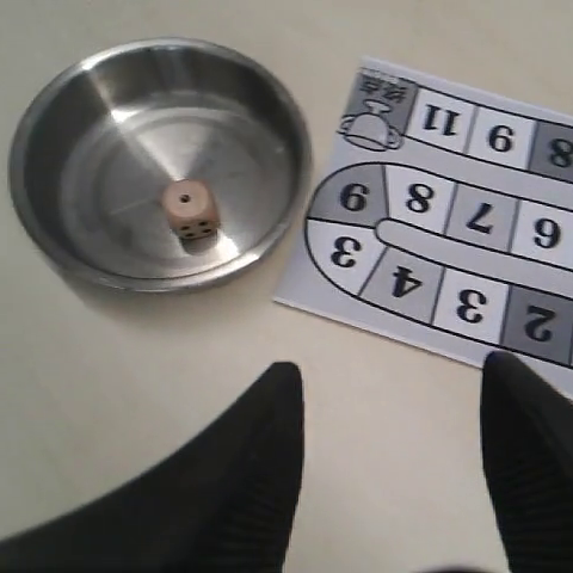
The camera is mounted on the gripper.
The width of the tan die @ (186, 213) is 3.0 centimeters.
The Euclidean distance from the paper game board @ (513, 228) to the steel bowl @ (119, 145) measures 27.9 centimeters.
